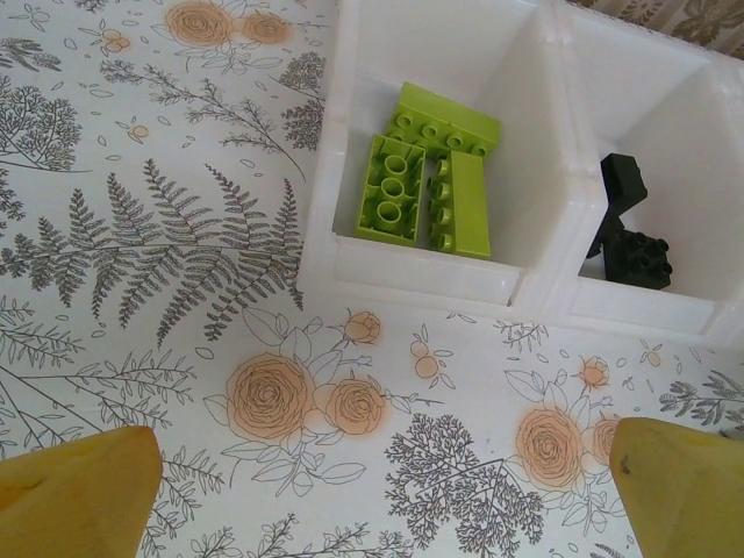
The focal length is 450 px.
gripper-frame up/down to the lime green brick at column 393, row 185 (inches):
0.4 up
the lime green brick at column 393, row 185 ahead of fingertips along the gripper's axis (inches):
7.1
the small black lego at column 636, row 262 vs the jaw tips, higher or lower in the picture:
higher
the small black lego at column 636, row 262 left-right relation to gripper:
right
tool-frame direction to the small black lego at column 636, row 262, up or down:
down
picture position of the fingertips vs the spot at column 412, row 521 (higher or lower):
higher
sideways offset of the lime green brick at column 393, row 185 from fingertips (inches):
0.3 right
